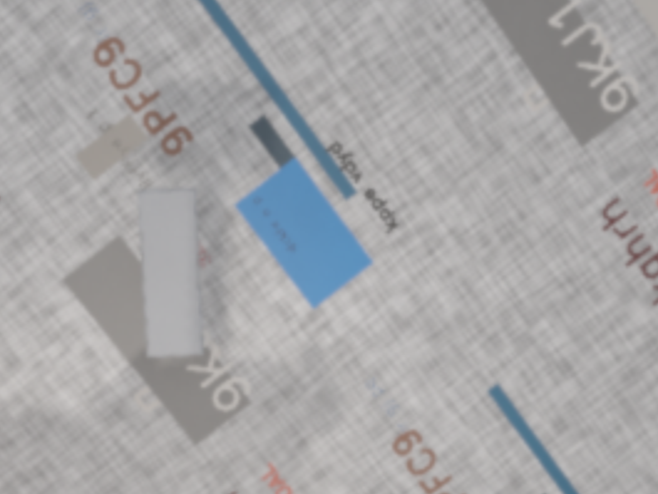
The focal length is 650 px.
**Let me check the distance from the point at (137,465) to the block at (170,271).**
100mm

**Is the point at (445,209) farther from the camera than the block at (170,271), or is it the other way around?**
The point at (445,209)

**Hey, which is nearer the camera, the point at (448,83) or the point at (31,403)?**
The point at (31,403)

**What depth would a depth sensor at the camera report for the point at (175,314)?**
292mm

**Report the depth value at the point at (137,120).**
304mm

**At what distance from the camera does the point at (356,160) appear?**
327mm

